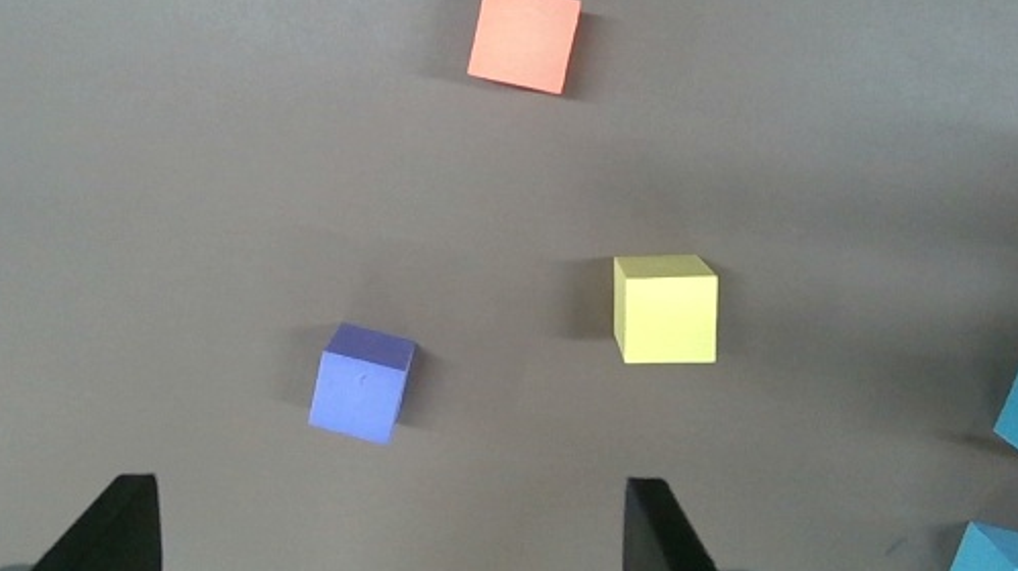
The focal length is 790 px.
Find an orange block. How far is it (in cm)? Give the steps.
Pixel: (527, 27)
Edges: (478, 27), (570, 47)
Apparent size = sqrt((570 - 478)^2 + (47 - 27)^2) = 94 px
Physical size ≈ 6.0 cm
Depth = focal length * physical size / apparent size = 790 * 6.0 / 94 = 50.4 cm
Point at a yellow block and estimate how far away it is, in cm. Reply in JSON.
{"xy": [668, 296], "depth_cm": 52.6}
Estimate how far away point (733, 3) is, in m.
0.545
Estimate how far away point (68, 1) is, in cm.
58.5
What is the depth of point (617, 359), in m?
0.603
